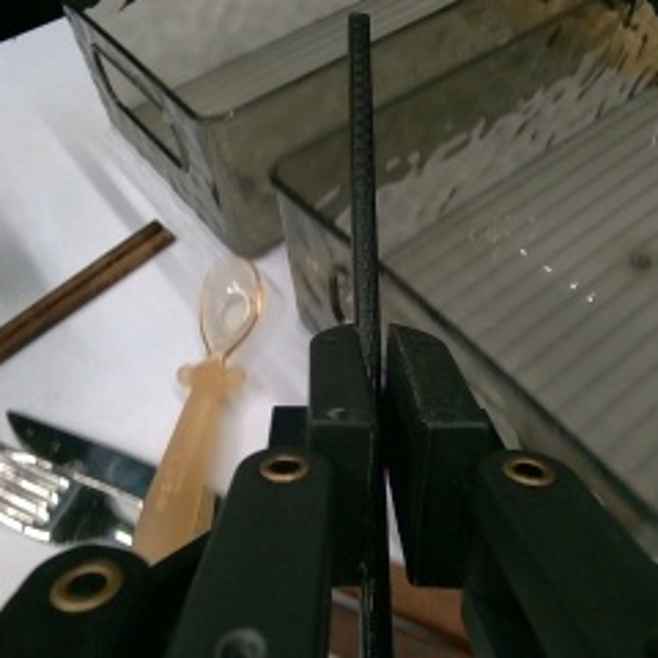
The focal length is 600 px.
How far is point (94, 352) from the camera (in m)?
0.254
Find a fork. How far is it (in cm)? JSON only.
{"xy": [53, 508], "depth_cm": 21.1}
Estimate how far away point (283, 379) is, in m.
0.235
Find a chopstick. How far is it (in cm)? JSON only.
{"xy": [149, 239], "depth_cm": 28.3}
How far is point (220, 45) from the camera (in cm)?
36.0
